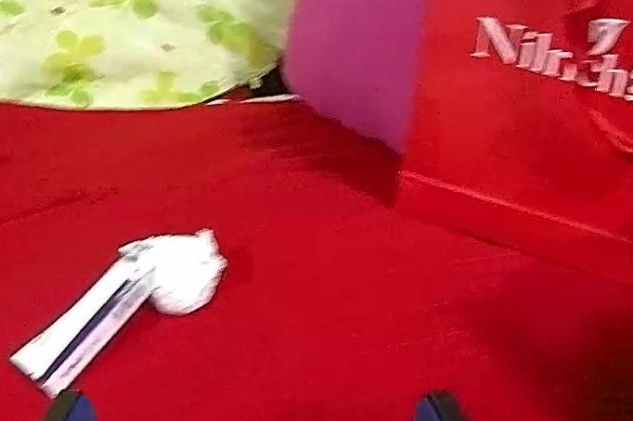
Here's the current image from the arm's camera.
An arrow drawn on the photo from the crumpled white tissue at (186, 271) to the flat white wrapper at (82, 326) points which way horizontally, left or right?
a. left
b. right
Answer: a
If I poke the left side of the flat white wrapper at (82, 326), as seen in the image, does it move closer to the crumpled white tissue at (186, 271)?
a. yes
b. no
Answer: a
If someone looks at this photo as it is, which side, left or right, should they search for the red gift bag at (606, 62)?
a. left
b. right
Answer: b
